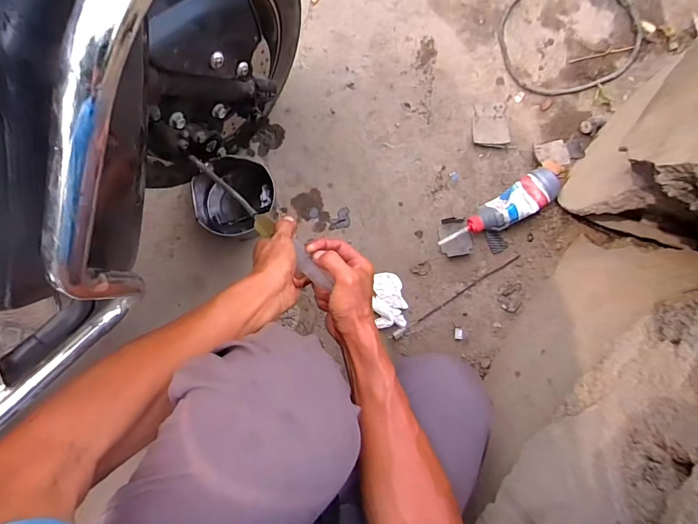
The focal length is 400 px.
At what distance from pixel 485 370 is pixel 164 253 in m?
0.646

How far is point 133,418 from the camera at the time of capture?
31.7cm

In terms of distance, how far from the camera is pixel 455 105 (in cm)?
77.4

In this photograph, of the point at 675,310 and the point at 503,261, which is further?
the point at 503,261

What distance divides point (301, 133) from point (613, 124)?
23.01 inches

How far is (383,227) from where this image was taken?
2.519 feet

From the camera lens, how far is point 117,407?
31.2cm

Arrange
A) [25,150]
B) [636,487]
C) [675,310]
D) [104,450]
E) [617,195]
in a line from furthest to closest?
[617,195] → [675,310] → [636,487] → [104,450] → [25,150]

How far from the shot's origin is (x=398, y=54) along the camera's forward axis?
76.8 centimetres

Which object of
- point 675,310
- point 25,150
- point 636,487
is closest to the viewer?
point 25,150

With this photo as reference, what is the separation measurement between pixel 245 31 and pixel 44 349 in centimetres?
38.3

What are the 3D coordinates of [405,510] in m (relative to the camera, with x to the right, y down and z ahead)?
(0.054, 0.239, 0.380)

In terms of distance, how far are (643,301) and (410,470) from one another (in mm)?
359

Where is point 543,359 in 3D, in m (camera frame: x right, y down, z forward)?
(0.314, 0.157, 0.638)

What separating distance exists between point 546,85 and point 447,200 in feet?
0.978

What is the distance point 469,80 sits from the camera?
774mm

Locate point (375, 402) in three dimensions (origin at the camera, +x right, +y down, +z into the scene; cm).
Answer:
(2.9, 15.3, 43.3)

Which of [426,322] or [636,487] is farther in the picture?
[426,322]

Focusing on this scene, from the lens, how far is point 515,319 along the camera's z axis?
2.476 feet

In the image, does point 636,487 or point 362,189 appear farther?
point 362,189

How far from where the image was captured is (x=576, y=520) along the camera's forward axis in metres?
0.356

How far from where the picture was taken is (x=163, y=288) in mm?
741

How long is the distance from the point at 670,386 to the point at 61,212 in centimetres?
48.8
